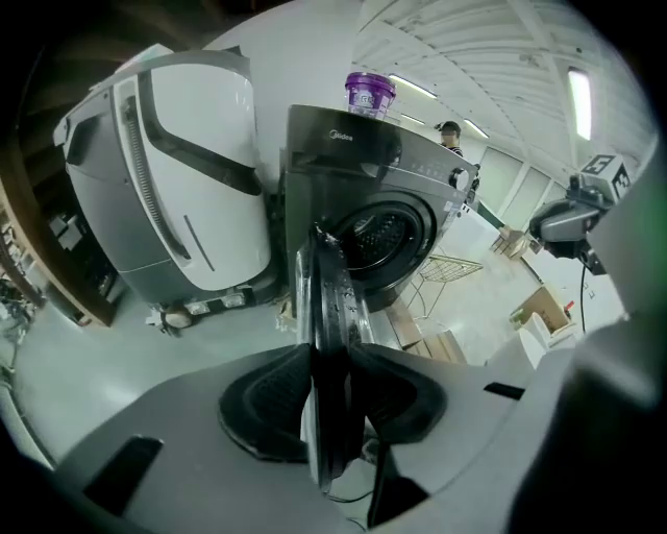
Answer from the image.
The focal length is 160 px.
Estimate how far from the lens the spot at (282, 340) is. ~73.2 centimeters
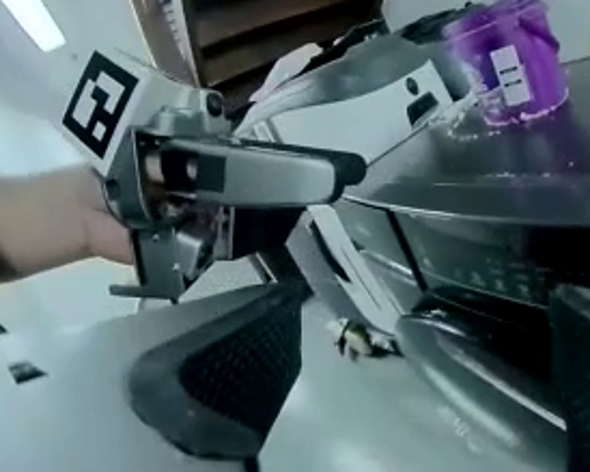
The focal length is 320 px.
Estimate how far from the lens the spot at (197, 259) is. ~21.8 centimeters
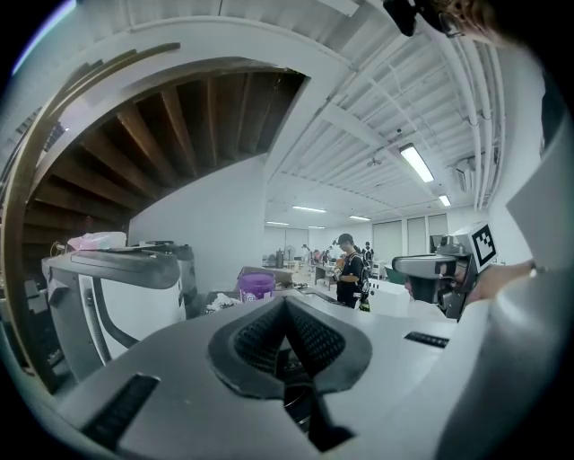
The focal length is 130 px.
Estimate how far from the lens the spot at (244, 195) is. ~169.6 centimeters
